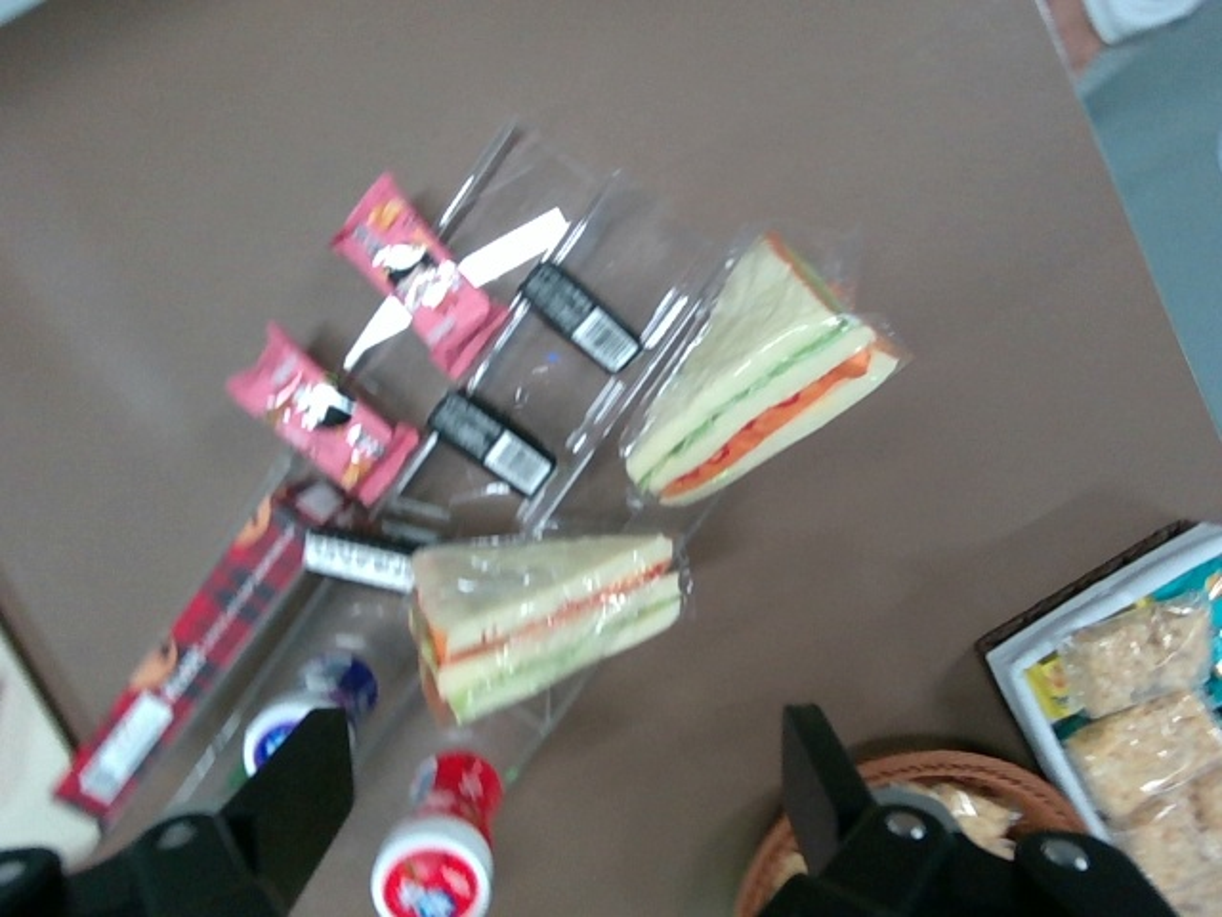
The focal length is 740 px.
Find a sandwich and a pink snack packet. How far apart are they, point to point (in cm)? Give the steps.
Sandwich: at (783, 362), depth ≈ 31.8 cm
Pink snack packet: at (392, 247), depth ≈ 46.5 cm
Offset across the image ≈ 23.4 cm
Depth offset = 46.5 − 31.8 = 14.7 cm
Total distance = √(offset across the image² + depth offset²) = √(23.4² + 14.7²) = 27.6 cm
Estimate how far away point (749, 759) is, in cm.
59.7
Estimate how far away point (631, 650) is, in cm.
57.9
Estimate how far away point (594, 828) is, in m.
0.597
